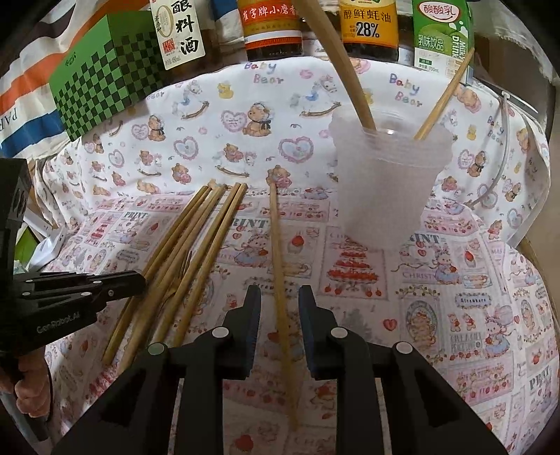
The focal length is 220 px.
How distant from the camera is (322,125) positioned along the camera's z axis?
18.8 cm

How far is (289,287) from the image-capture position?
15.9cm

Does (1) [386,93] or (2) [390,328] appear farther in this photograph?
(1) [386,93]

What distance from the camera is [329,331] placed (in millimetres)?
79

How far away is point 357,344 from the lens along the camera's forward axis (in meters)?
0.07

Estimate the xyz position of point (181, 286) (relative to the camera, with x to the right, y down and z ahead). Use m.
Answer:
(-0.082, 0.042, 0.162)

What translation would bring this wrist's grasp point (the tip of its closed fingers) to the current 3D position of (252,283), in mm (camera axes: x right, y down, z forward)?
(-22, 1, 35)

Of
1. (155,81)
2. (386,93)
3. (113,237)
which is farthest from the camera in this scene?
(113,237)

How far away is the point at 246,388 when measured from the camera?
0.11 m

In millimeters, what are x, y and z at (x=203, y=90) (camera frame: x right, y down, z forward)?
(-77, -146, 170)

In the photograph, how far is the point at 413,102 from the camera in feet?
0.47

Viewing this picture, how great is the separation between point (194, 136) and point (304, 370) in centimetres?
24.8

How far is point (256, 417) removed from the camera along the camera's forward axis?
0.311 ft

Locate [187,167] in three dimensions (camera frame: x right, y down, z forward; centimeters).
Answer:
(-11.8, -8.7, 24.7)

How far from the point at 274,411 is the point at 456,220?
25.1 centimetres

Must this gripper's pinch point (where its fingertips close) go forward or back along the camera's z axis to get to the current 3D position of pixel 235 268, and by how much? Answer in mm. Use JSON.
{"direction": "forward", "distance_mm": 48}

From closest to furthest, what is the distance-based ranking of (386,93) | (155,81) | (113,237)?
(386,93) < (155,81) < (113,237)

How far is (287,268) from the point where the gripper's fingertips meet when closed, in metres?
0.04

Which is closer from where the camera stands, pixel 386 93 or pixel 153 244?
pixel 386 93

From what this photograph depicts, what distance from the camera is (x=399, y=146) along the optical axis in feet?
0.33

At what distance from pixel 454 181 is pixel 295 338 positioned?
24.8 centimetres

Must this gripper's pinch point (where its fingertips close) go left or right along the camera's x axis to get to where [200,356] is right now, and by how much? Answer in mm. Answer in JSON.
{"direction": "left", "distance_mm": 29}

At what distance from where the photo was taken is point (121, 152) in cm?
22.9

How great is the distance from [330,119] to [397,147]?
0.335 feet

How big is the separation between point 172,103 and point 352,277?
9.83 inches

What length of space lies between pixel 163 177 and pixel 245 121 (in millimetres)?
151

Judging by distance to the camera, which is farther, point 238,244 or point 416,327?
point 238,244
